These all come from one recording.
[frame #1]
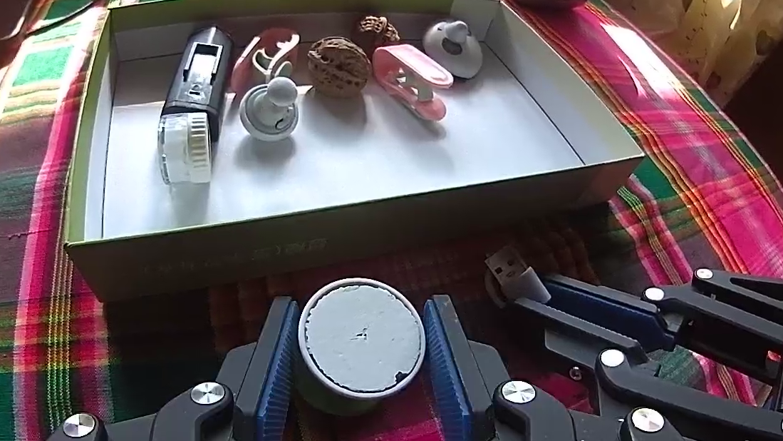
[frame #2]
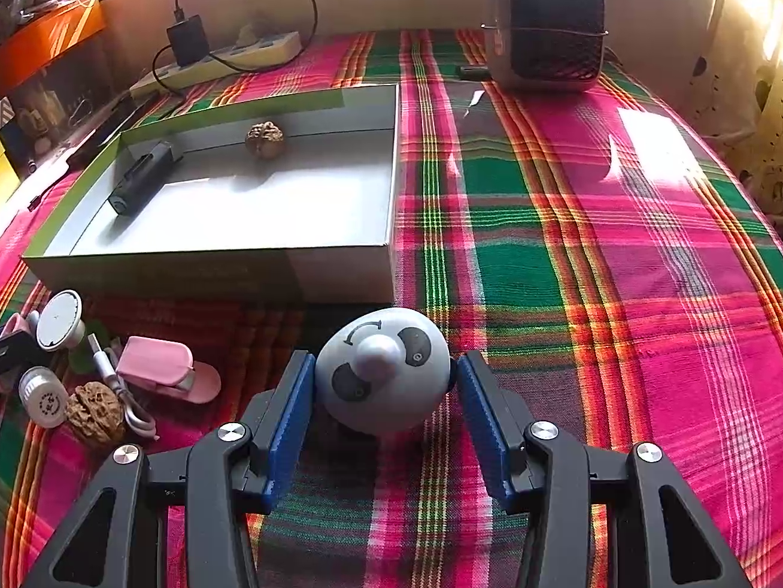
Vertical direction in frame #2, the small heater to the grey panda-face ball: down.
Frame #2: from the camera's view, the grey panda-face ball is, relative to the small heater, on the left.
